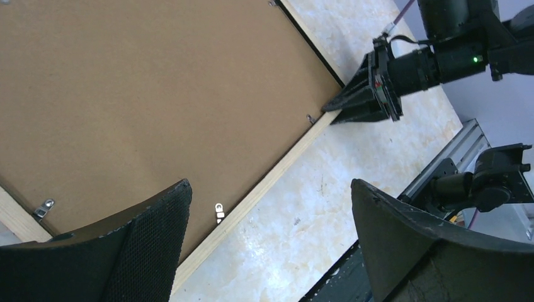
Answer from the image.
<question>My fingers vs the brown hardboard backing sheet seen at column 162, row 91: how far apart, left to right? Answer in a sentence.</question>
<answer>The left/right displacement of the brown hardboard backing sheet relative to the tool tip is 124 millimetres left.</answer>
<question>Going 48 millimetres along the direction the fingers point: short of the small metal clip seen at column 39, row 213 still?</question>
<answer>No</answer>
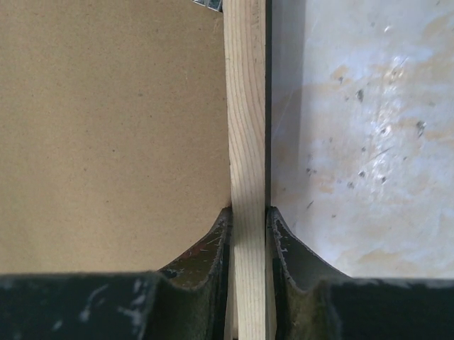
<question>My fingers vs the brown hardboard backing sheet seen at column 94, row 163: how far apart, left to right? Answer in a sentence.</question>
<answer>The left/right displacement of the brown hardboard backing sheet relative to the tool tip is 79 millimetres left.</answer>
